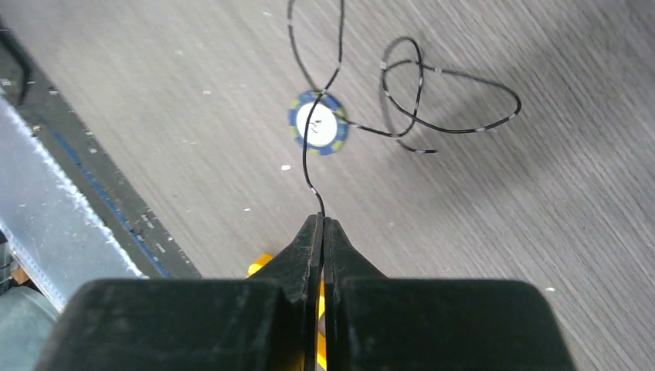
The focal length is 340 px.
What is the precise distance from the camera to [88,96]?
1.051 ft

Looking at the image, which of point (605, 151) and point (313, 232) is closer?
point (313, 232)

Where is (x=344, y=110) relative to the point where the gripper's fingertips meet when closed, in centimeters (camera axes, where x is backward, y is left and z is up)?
(-4.6, -1.2, 6.1)

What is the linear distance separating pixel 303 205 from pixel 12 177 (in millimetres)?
531

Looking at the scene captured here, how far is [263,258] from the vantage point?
0.28m

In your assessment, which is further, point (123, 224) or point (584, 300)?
point (123, 224)

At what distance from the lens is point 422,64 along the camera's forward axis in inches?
6.47

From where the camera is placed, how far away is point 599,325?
17.5 centimetres

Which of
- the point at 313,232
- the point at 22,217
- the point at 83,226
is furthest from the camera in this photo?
the point at 22,217

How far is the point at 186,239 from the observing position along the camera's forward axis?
0.34 meters

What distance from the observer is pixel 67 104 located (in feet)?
1.13

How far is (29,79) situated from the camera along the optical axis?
358 mm

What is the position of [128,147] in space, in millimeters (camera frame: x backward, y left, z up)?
(-322, 195, 38)

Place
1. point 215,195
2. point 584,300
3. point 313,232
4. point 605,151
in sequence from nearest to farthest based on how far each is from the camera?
point 313,232 → point 605,151 → point 584,300 → point 215,195

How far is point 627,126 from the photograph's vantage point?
0.14 meters

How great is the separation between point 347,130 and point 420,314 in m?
0.17

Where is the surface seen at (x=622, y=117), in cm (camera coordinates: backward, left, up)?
(-13.6, -12.0, 2.8)

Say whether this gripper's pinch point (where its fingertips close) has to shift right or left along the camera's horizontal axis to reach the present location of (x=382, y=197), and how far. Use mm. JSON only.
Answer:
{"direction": "right", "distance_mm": 36}

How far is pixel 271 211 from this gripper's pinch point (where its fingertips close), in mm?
118

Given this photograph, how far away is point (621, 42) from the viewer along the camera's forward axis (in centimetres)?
12.7

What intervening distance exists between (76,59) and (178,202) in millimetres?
161

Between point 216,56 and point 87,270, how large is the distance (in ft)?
1.53

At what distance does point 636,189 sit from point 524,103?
0.196ft

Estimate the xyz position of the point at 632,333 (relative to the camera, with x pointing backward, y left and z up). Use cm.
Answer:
(-16.8, -15.3, -7.4)

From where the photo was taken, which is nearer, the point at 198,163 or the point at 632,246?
the point at 632,246

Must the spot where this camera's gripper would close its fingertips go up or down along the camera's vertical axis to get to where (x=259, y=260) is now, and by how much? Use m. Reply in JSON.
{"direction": "down", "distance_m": 0.045}

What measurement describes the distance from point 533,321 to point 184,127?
281 mm
